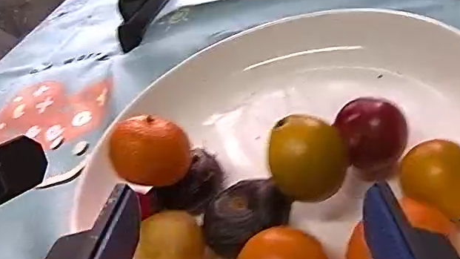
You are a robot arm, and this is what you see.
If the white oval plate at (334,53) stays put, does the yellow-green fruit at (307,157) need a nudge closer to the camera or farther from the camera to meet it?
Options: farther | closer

farther

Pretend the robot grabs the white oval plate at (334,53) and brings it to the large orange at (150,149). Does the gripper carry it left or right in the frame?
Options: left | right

left

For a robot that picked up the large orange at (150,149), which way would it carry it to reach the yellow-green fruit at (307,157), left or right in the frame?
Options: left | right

right

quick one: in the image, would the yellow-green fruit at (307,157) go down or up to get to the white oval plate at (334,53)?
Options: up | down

up

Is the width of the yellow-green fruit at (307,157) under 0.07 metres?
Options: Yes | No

Yes

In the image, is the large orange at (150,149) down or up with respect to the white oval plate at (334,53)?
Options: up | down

down

